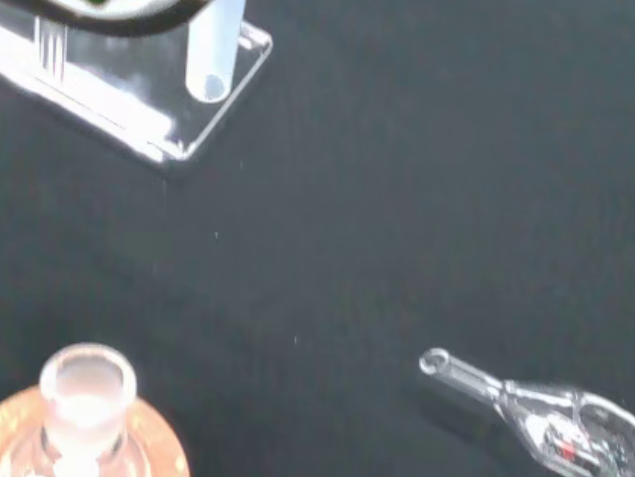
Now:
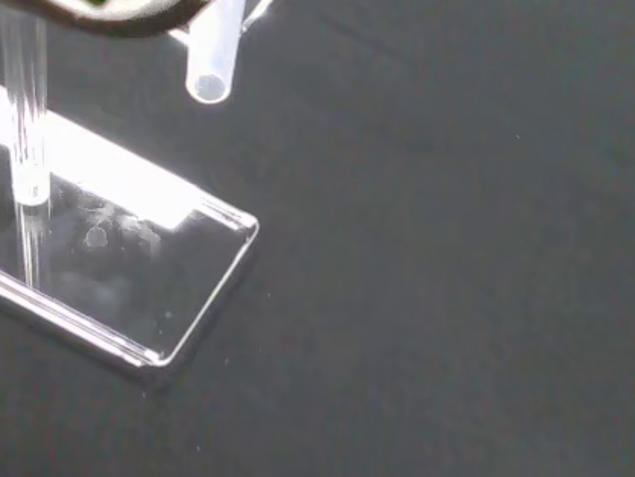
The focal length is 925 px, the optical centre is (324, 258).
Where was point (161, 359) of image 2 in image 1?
[180, 154]
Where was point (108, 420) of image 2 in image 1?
[132, 202]
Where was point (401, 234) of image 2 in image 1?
[406, 60]
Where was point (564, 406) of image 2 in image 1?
[556, 217]
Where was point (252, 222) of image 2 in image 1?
[266, 40]
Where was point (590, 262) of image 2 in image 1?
[583, 95]
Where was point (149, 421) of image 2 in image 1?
[170, 206]
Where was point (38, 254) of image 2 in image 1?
[60, 53]
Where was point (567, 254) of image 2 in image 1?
[562, 87]
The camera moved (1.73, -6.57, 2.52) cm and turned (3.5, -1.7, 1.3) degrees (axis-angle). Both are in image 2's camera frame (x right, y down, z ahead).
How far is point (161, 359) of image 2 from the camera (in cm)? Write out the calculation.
Match in image 1: (180, 154)
Lens distortion: small
With the camera's turn undone = (180, 154) rotated by (-3.5, 1.7, -1.3) degrees = (207, 214)
Disparity in y = 214 - 359 = -145 px
Pixels from centre = 214 - 258 = -44 px
Depth = (focal length · move down - pixels from centre · move ahead) / disparity = (925 · (-6.57) - (-44) · 2.52) / (-145) = (-6077.25 - (-110.88)) / (-145) = -5966.37 / (-145) = 41.1 cm
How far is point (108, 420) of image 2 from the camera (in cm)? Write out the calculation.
Match in image 1: (132, 202)
Lens distortion: small
With the camera's turn undone = (132, 202) rotated by (-3.5, 1.7, -1.3) degrees = (160, 263)
Disparity in y = 263 - 420 = -157 px
Pixels from centre = 263 - 258 = 5 px
Depth = (focal length · move down - pixels from centre · move ahead) / disparity = (925 · (-6.57) - 5 · 2.52) / (-157) = (-6077.25 - 12.6) / (-157) = -6089.85 / (-157) = 38.8 cm
